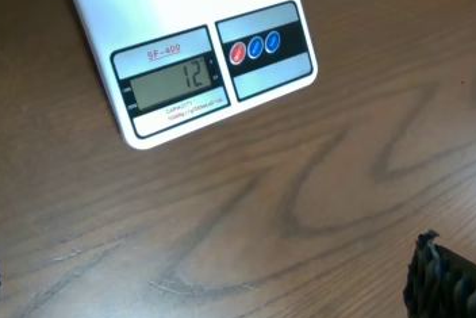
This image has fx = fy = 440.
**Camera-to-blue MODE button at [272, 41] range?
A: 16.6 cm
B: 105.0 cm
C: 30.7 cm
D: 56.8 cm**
C: 30.7 cm

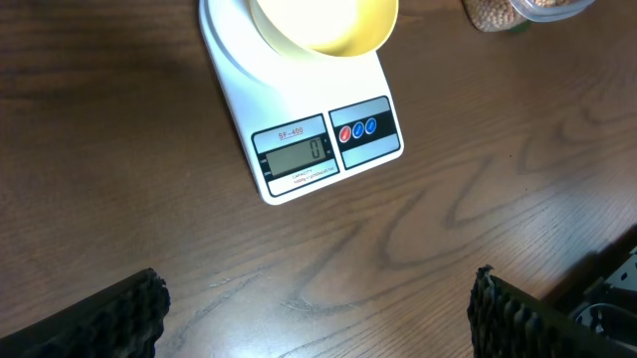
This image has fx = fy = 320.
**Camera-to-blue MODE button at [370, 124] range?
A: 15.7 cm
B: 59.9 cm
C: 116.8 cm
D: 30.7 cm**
D: 30.7 cm

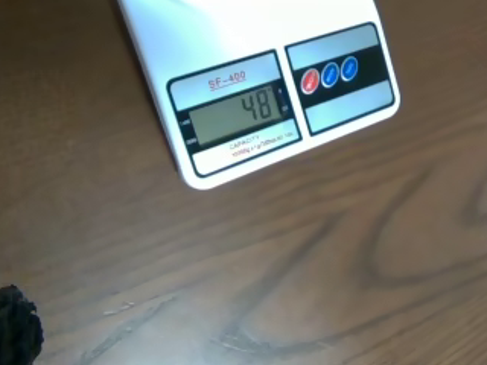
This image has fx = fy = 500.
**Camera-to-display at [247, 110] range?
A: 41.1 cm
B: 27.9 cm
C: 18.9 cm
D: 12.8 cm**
B: 27.9 cm

